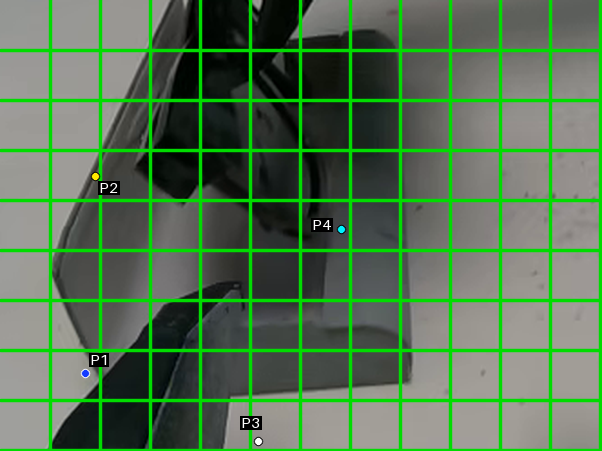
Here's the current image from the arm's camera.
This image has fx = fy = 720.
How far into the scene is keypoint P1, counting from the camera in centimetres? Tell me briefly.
Around 21.6 centimeters.
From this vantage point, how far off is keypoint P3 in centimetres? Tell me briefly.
Its depth is about 18.5 centimeters.
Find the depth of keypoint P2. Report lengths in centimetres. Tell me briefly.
I'd say 19.8 centimeters.
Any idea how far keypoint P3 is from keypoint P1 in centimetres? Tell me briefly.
It comes to 6.2 centimeters.
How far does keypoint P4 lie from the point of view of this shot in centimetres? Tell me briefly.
The depth is 19.9 centimeters.
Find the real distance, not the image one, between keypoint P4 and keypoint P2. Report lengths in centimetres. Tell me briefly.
Close to 6.8 centimeters.
